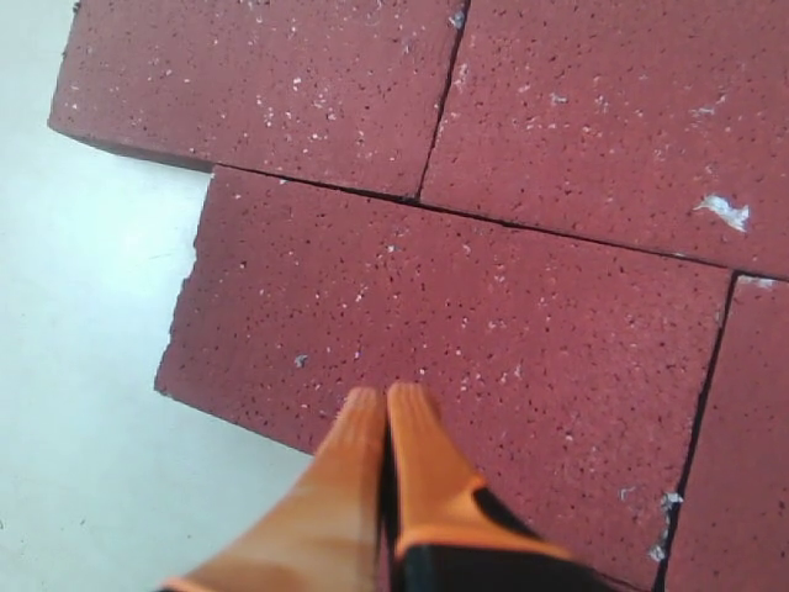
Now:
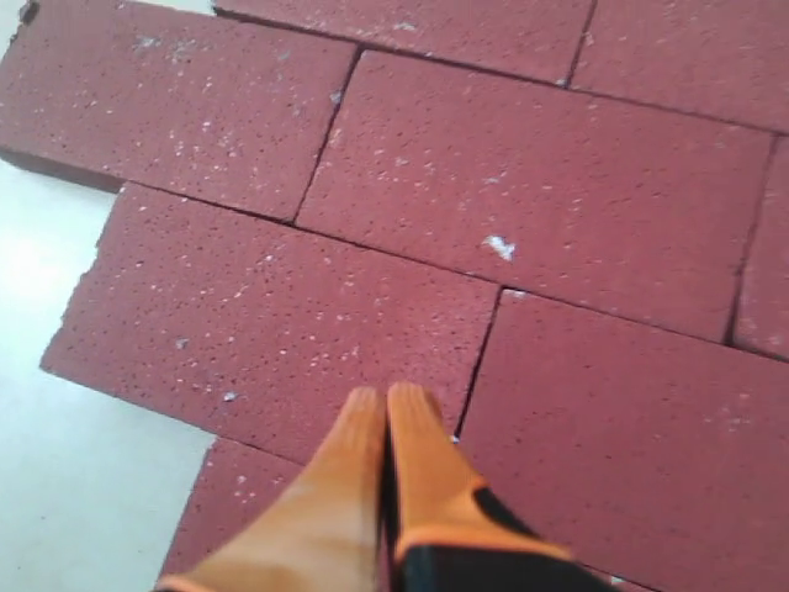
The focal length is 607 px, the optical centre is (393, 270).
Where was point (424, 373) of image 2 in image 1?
[622, 402]
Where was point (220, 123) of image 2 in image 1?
[312, 78]
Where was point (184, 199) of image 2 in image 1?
[282, 180]
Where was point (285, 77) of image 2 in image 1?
[388, 0]
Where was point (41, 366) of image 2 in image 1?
[155, 388]
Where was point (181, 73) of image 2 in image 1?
[261, 19]
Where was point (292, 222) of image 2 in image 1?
[415, 199]
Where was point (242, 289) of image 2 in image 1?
[362, 290]
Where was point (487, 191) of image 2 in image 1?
[697, 128]
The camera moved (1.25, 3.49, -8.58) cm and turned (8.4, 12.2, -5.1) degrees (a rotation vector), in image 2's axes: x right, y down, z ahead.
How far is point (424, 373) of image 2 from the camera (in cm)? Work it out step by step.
Match in image 1: (622, 402)
Lens distortion: small
Corrected for the turn = (622, 402) rotated by (-8.4, -12.2, 5.1) degrees = (474, 504)
Shift in y = 504 − 373 = 131 px
Pixels from centre = 504 − 270 = 234 px
Depth = (focal length × move down − pixels from centre × move ahead) / shift = (607 × 3.49 − 234 × (-8.58)) / 131 = (2118.43 − (-2007.72)) / 131 = 4126.15 / 131 = 31.5 cm
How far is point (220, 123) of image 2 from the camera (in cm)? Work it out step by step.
Match in image 1: (312, 78)
Lens distortion: small
Corrected for the turn = (312, 78) rotated by (-8.4, -12.2, 5.1) degrees = (194, 153)
Shift in y = 153 − 123 = 30 px
Pixels from centre = 153 − 270 = -117 px
Depth = (focal length × move down − pixels from centre × move ahead) / shift = (607 × 3.49 − (-117) × (-8.58)) / 30 = (2118.43 − 1003.86) / 30 = 1114.57 / 30 = 37.2 cm
